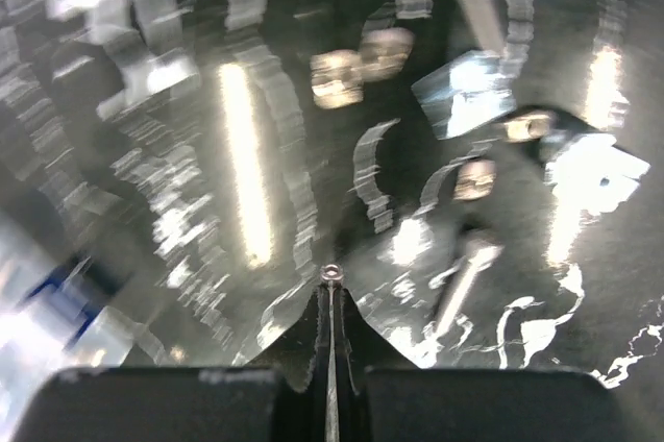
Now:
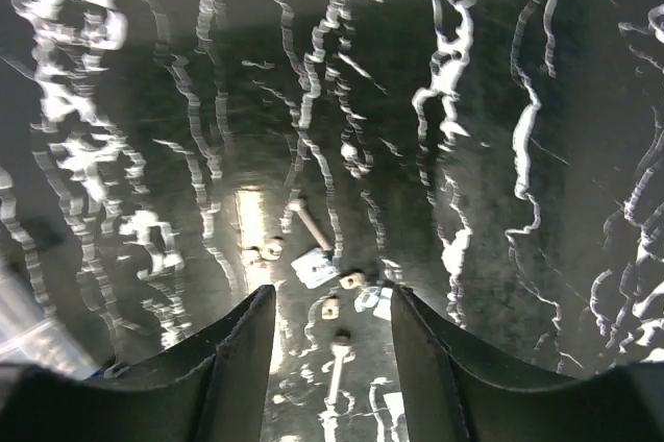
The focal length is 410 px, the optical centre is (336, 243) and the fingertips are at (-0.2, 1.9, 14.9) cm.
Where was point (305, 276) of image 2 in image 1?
[442, 113]
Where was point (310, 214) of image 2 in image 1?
out of view
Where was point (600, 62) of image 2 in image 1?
out of view
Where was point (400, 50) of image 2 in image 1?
out of view
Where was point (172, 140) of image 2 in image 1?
out of view
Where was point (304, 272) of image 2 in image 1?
[440, 105]
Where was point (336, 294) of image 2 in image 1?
[487, 153]
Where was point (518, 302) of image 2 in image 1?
out of view
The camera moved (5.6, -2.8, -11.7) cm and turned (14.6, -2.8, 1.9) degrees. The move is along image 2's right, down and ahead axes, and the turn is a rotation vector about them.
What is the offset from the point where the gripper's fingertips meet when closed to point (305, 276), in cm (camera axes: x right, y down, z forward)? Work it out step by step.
In image 1: (442, 113)
Lens distortion: small
With the camera's turn undone = (442, 113) rotated by (-14.6, 2.8, -1.9) degrees = (456, 217)
Parallax in x = 456 - 305 = 151 px
Pixels from centre = 456 - 336 = 120 px
Depth = (focal length * move right - pixels from centre * move ahead) / parallax = (410 * 5.6 - 120 * (-11.7)) / 151 = (2296 - (-1404)) / 151 = 3700 / 151 = 24.5 cm
Right of the camera = (x - centre x) * depth / focal length = (305 - 336) * 24.5 / 410 = -1.9 cm
Down from the camera = (y - centre y) * depth / focal length = (276 - 243) * 24.5 / 410 = 2.0 cm
From the fingertips = (right, down, depth) - fingertips = (-1.9, 2.0, 24.5) - (-0.2, 1.9, 14.9) = (-1.7, 0.1, 9.6) cm
Is that point where the fingertips would close? no
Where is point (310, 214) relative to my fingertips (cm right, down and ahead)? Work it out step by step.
In image 1: out of view, so can't triangulate
Depth ~ 23.9 cm
Right of the camera = (x - centre x) * depth / focal length = (310 - 336) * 23.9 / 410 = -1.5 cm
Down from the camera = (y - centre y) * depth / focal length = (214 - 243) * 23.9 / 410 = -1.7 cm
From the fingertips = (right, down, depth) - fingertips = (-1.5, -1.7, 23.9) - (-0.2, 1.9, 14.9) = (-1.3, -3.6, 9.0) cm
Is that point where the fingertips would close? no
